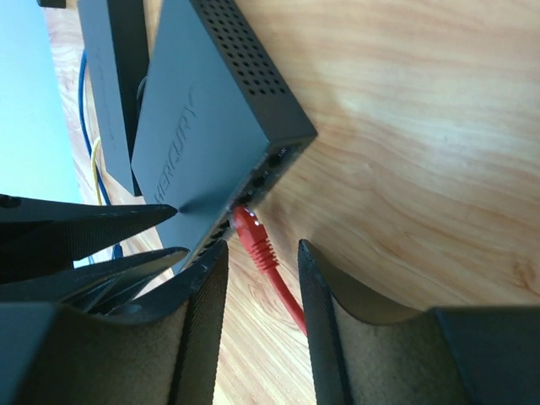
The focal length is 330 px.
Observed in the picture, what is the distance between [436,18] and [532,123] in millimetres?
37

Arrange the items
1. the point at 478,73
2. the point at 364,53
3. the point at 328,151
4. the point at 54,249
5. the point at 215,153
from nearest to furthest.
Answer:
the point at 478,73 → the point at 364,53 → the point at 328,151 → the point at 215,153 → the point at 54,249

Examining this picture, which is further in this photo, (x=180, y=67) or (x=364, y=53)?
(x=180, y=67)

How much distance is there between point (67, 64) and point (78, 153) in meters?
0.186

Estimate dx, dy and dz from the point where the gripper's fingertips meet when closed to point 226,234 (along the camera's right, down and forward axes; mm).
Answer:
(-23, 0, 49)

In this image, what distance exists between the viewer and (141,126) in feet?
0.722

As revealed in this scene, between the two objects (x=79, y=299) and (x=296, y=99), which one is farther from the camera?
(x=79, y=299)

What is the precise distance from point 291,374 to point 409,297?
0.104 meters

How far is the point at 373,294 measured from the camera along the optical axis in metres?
0.083

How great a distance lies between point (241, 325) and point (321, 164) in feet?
0.460

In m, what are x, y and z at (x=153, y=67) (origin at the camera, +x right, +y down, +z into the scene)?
(-0.064, -0.075, 0.182)

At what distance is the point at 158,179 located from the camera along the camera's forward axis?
0.218m

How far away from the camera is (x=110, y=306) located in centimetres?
18.7

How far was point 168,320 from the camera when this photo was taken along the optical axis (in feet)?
0.201

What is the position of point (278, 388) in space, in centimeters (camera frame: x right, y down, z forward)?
(0.7, 11.7, 20.2)

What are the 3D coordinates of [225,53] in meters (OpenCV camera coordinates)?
(-0.016, -0.058, 0.128)

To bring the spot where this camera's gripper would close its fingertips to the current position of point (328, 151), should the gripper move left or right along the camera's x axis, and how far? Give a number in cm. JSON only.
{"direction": "right", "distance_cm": 2.5}

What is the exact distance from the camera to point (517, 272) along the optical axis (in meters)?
0.084

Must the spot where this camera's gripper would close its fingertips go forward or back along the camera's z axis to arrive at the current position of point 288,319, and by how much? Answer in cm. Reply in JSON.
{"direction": "forward", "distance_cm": 2.6}

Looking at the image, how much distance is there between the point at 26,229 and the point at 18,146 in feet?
2.259

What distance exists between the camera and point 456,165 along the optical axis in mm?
91

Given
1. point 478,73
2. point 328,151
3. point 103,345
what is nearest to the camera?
point 103,345

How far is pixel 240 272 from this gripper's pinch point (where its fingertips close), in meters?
0.066

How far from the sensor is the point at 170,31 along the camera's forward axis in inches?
6.14

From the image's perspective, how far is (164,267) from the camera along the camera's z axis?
18.6 cm

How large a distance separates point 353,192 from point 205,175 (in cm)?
7.4
